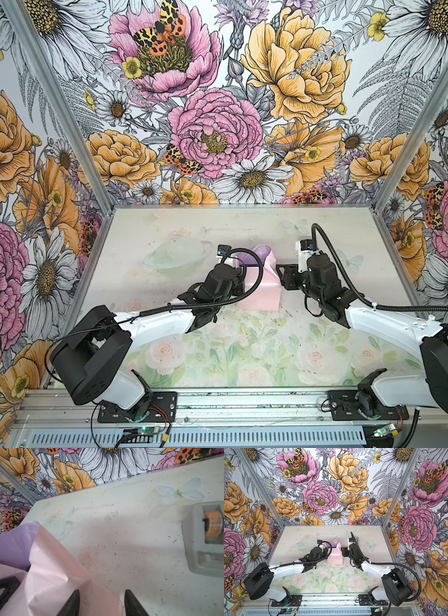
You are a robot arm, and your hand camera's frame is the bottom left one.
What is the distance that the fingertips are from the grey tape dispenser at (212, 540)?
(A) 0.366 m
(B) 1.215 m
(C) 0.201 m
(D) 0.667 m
(C)
